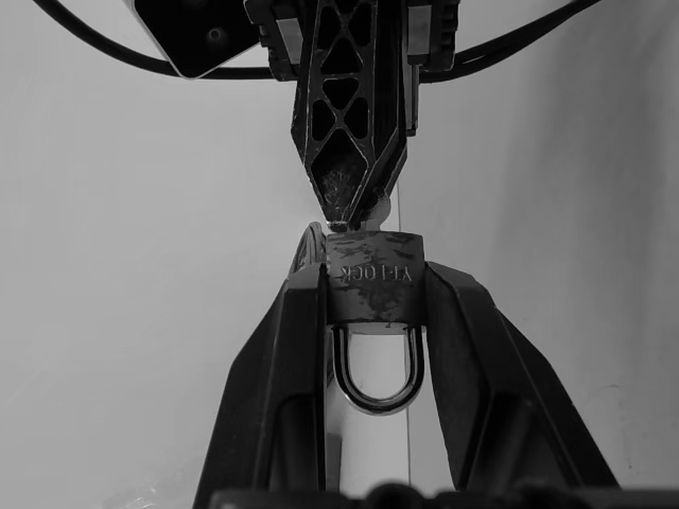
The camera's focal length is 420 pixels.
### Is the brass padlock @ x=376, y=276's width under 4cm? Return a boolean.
True

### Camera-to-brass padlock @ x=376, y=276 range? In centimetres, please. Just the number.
9.3

